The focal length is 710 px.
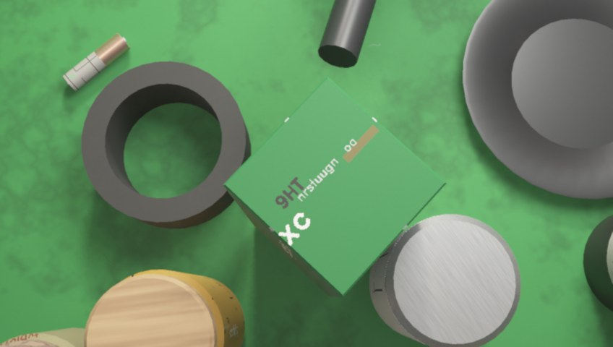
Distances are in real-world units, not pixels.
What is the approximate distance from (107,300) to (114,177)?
13.0cm

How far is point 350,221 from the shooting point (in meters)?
0.307

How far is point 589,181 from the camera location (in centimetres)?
49.2

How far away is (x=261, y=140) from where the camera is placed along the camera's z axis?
1.671 feet

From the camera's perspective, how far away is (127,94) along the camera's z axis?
1.527 feet

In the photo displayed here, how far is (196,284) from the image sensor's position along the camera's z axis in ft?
1.193

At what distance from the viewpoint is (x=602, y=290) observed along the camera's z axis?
474mm

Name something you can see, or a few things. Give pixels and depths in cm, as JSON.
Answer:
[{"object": "can", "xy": [447, 283], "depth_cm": 38.4}, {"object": "battery", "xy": [96, 62], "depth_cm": 50.5}, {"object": "box", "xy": [332, 189], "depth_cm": 30.9}]

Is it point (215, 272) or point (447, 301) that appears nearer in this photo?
point (447, 301)

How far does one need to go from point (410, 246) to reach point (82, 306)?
0.241 m

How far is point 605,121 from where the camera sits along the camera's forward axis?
1.665ft

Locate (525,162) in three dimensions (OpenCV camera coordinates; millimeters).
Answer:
(152, -8, 494)

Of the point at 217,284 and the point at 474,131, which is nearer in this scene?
the point at 217,284

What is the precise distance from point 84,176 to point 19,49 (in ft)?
0.353

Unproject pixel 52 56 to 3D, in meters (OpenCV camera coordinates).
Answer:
(-0.186, -0.086, 0.520)

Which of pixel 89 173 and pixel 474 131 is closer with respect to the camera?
pixel 89 173

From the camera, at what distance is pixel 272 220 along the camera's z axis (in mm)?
307

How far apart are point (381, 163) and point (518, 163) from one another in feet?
0.705
